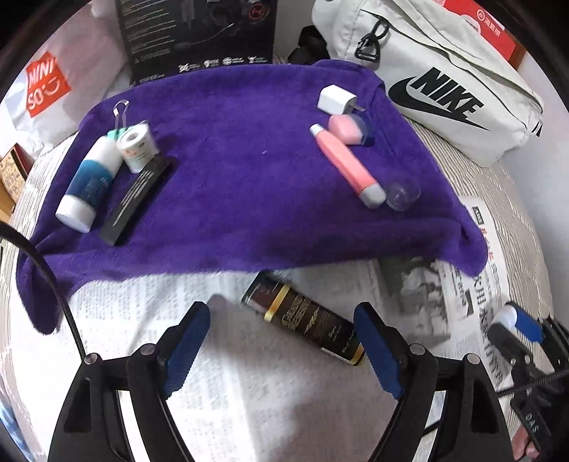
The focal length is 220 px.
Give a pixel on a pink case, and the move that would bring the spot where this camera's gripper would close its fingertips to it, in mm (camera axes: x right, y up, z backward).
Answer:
(347, 129), offset (56, 134, -29)

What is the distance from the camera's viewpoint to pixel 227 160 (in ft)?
0.51

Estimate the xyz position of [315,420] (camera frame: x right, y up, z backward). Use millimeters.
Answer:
(21, -102, -97)

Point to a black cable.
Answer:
(53, 284)

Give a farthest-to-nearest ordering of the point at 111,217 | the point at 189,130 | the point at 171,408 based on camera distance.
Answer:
the point at 189,130
the point at 111,217
the point at 171,408

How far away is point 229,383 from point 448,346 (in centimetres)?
15.7

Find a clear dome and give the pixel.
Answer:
(402,194)

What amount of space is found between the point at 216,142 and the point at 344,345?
0.18 meters

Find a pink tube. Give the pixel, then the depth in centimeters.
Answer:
[347, 167], 14.9 centimeters

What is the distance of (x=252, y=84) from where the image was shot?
18.5 centimetres

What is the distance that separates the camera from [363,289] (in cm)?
13.1

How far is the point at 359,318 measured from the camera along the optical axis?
0.10 meters

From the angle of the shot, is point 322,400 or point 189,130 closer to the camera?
point 322,400

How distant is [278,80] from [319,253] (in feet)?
0.65

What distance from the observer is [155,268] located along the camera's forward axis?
107 millimetres

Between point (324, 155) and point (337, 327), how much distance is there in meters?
0.13

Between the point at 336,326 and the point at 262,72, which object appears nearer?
the point at 336,326

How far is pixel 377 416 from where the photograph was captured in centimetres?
9.8

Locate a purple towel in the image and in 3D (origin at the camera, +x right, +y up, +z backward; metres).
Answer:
(231, 199), at (-0.033, 0.032, -0.143)

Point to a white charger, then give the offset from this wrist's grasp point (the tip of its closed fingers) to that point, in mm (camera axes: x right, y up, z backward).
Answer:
[334,100], offset (51, 175, -39)

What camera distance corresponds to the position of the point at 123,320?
0.11 metres

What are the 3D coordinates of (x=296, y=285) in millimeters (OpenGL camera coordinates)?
(9, -23, -129)

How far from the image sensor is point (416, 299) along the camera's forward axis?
0.13 metres
